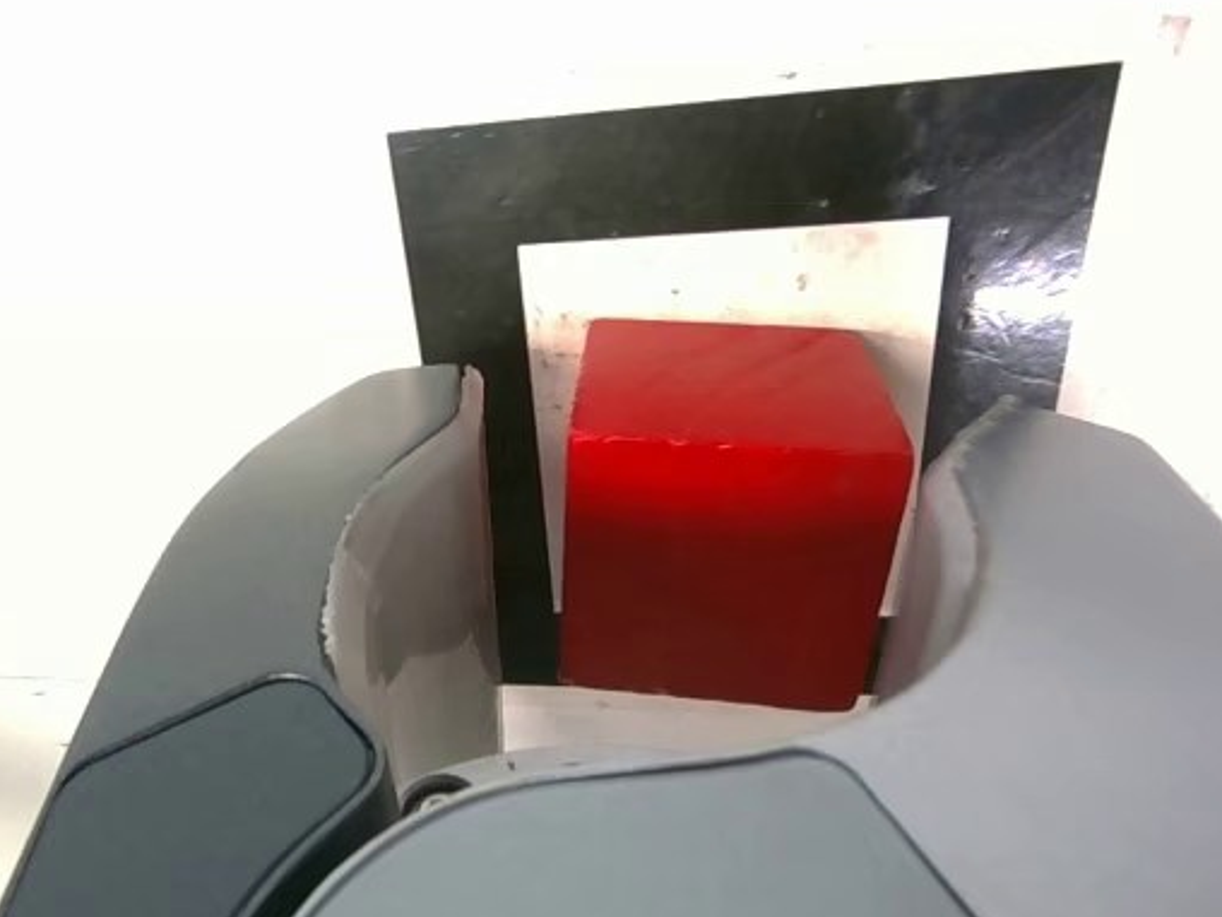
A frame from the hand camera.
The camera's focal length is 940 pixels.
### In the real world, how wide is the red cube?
3.9 cm.

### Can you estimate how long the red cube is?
5.5 cm.

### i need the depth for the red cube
11.0 cm.

